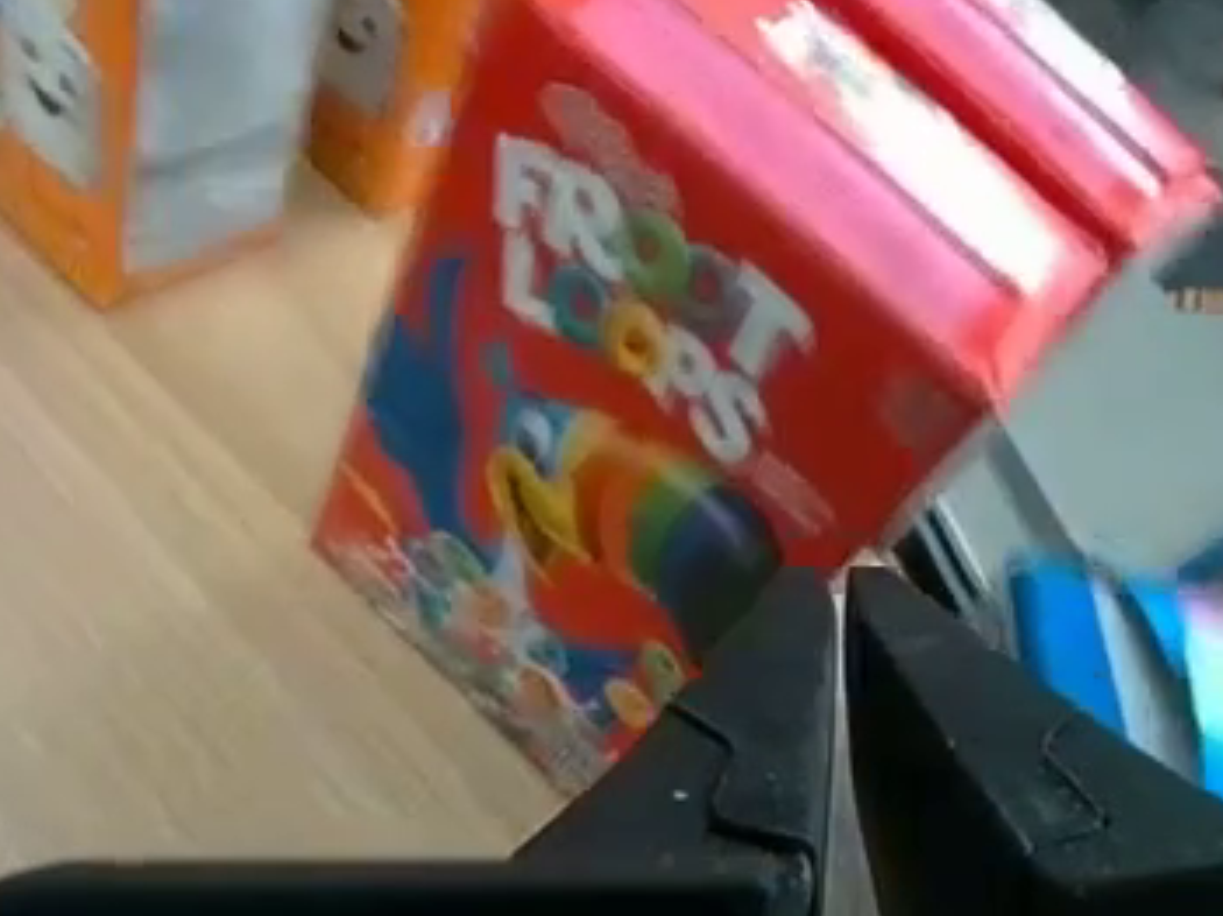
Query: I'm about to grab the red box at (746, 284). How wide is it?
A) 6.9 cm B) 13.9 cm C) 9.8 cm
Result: A
